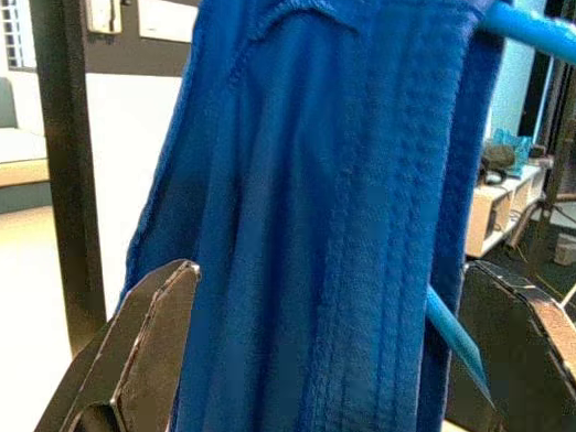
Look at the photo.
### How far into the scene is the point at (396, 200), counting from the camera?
9.4 cm.

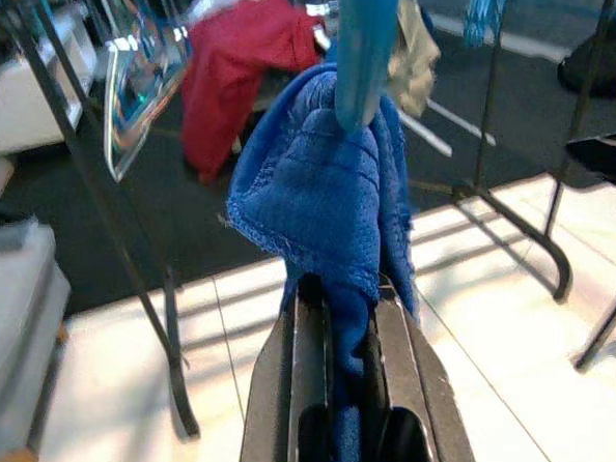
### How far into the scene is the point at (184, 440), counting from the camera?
83.2 cm.

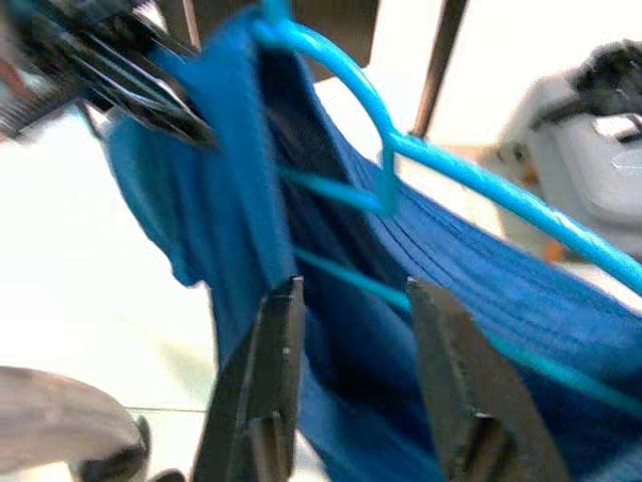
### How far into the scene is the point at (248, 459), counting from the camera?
6.4 cm.

